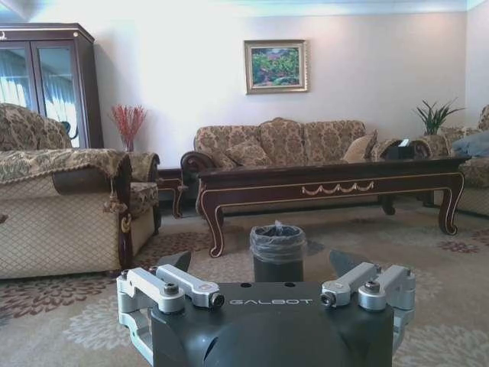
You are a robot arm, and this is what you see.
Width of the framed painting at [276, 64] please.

Best guess: 77.9cm.

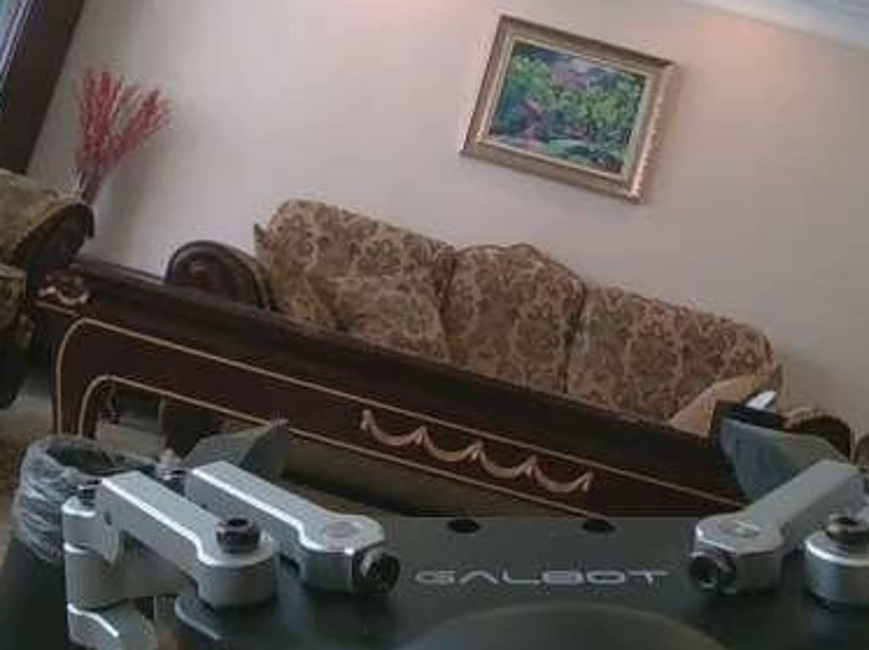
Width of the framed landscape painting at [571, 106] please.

Best guess: 77.1cm.

